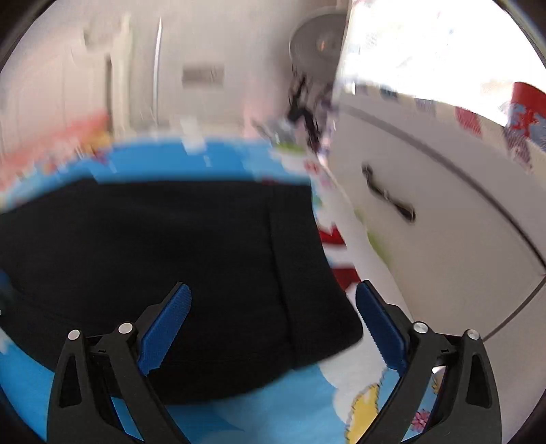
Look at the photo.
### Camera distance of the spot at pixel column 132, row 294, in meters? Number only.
0.129

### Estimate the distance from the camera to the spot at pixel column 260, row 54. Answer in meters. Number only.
0.616

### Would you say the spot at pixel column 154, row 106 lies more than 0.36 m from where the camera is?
Yes.

